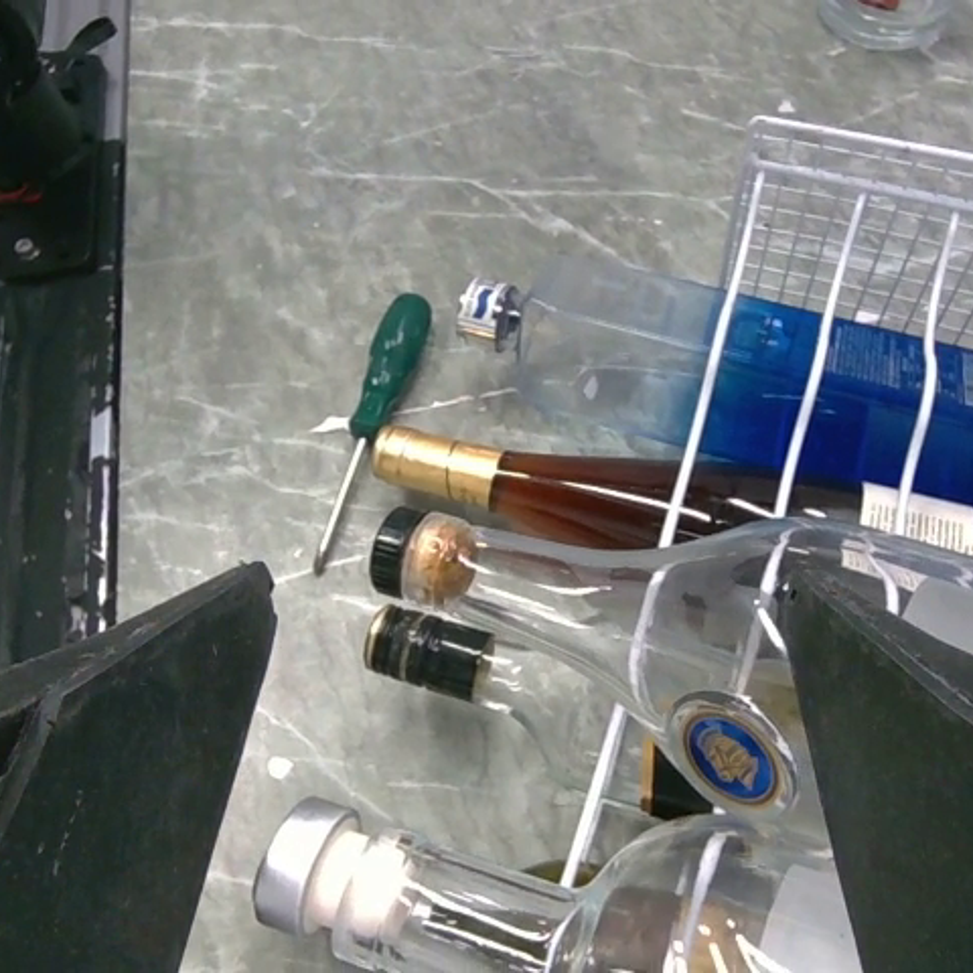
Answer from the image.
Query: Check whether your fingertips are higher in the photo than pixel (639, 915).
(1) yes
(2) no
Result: 1
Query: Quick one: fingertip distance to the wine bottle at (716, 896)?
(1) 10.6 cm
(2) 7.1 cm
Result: 1
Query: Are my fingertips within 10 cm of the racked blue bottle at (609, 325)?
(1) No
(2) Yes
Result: 1
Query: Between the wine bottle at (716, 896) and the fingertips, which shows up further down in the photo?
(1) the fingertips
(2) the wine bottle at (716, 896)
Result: 2
